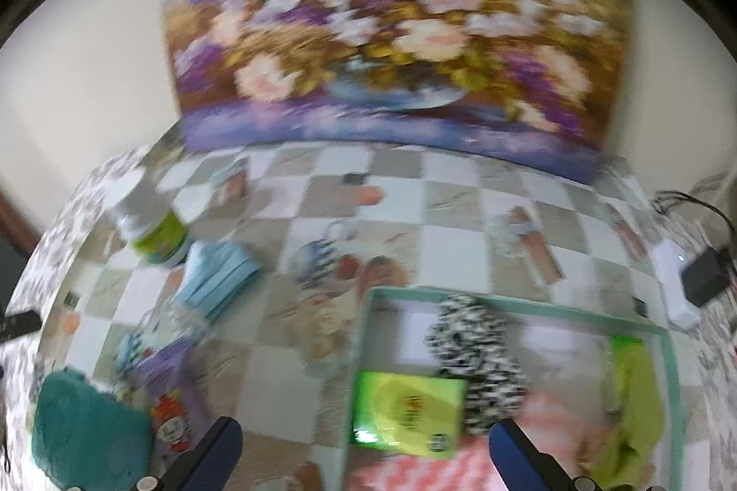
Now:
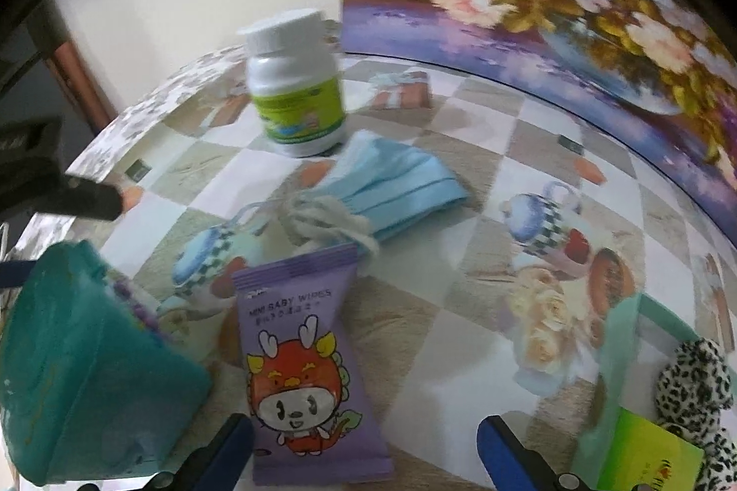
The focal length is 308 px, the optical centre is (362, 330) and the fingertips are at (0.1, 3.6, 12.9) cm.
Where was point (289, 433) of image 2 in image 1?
[172, 442]
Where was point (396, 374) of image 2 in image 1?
[236, 390]
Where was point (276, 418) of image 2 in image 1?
[164, 437]
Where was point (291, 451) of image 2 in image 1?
[176, 452]
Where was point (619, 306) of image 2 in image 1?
[368, 303]
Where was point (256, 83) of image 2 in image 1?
[126, 233]
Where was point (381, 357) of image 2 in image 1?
[226, 383]
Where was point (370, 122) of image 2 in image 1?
[205, 227]
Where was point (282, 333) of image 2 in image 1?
[160, 392]
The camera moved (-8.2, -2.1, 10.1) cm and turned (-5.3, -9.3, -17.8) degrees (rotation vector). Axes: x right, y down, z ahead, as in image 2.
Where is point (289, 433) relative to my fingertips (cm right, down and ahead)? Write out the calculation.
In image 1: (172, 442)
Lens distortion: large, but it mostly cancels out here
Without the rotation = (172, 442) rotated by (5.3, 9.3, 17.8) degrees = (220, 354)
Disparity in y = 354 − 433 = -79 px
Pixels from centre = 354 − 330 = 24 px
Depth = (focal length × move down − pixels from centre × move ahead) ÷ disparity = (308 × (-2.1) − 24 × 10.1) ÷ (-79) = (-646.8 − 242.4) ÷ (-79) = -889.2 ÷ (-79) = 11.3 cm
Right of the camera ≈ -2.9 cm
Down from the camera ≈ 4.0 cm
Offset = (right, down, depth) − fingertips = (-2.9, 4.0, 11.3) − (0.1, 3.6, 12.9) = (-3.0, 0.4, -1.6) cm
Between the fingers? maybe
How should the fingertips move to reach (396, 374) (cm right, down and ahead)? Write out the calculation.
In image 1: (236, 390)
Lens distortion: too large to triangulate
Estimated depth ≈ 13.5 cm
Right of the camera = (x − centre x) × depth ÷ focal length = (396 − 362) × 13.5 ÷ 308 = 1.5 cm
Down from the camera = (y − centre y) × depth ÷ focal length = (374 − 330) × 13.5 ÷ 308 = 1.9 cm
Offset = (right, down, depth) − fingertips = (1.5, 1.9, 13.5) − (0.1, 3.6, 12.9) = (1.4, -1.7, 0.6) cm
Between the fingers? maybe
